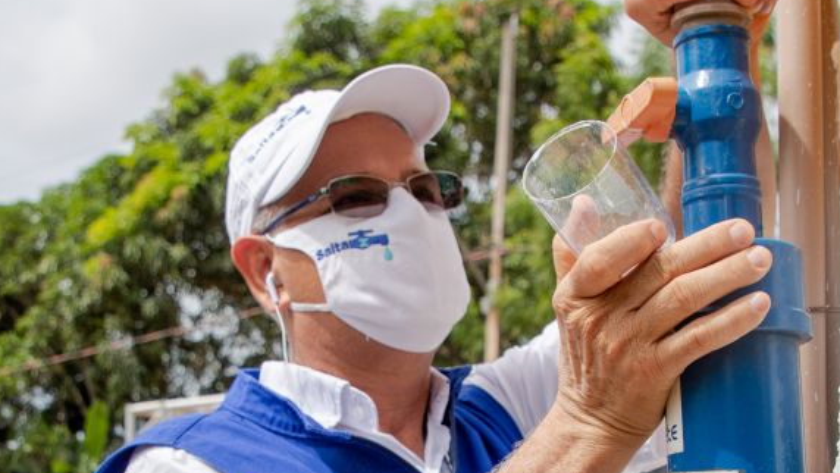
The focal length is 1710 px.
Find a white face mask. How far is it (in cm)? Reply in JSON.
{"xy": [385, 272], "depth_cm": 148.9}
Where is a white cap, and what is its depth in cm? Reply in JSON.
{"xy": [310, 124], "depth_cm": 150.8}
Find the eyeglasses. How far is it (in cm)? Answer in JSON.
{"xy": [376, 194], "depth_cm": 152.7}
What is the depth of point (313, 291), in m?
1.502
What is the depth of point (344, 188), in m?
1.522
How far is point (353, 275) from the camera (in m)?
1.482
